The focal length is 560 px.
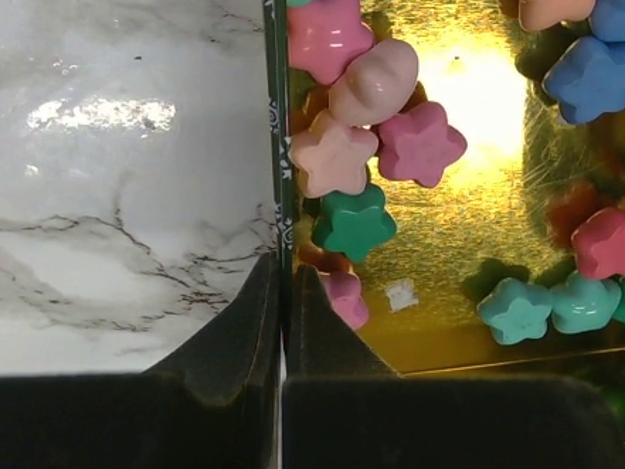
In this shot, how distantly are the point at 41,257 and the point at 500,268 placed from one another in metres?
0.142

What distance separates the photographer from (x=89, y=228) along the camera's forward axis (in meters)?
0.164

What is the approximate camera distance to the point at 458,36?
0.137 m

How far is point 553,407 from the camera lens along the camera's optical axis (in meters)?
0.032

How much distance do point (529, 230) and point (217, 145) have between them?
0.321ft

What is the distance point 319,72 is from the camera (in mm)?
127

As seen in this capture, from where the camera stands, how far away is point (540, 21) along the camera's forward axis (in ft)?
0.421

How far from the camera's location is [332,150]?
0.443 feet

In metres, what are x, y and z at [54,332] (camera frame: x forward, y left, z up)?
(0.182, 0.084, -0.032)

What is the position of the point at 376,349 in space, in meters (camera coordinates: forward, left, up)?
(0.190, -0.022, -0.039)

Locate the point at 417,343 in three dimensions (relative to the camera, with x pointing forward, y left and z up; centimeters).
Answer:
(19.2, -3.6, -3.7)

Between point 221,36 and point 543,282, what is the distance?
0.126 metres

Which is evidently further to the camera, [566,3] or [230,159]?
[230,159]

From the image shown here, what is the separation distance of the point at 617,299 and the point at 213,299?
0.425ft

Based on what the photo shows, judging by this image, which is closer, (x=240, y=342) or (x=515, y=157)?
(x=240, y=342)

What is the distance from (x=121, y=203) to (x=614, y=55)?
13.7 centimetres

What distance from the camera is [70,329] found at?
0.182 m

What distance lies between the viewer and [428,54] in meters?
0.138

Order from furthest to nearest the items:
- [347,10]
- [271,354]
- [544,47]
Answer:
[544,47] > [347,10] > [271,354]

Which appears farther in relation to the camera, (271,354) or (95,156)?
(95,156)

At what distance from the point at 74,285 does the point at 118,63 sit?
2.86 inches

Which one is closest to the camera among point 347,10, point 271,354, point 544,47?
point 271,354

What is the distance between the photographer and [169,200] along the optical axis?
0.162 meters
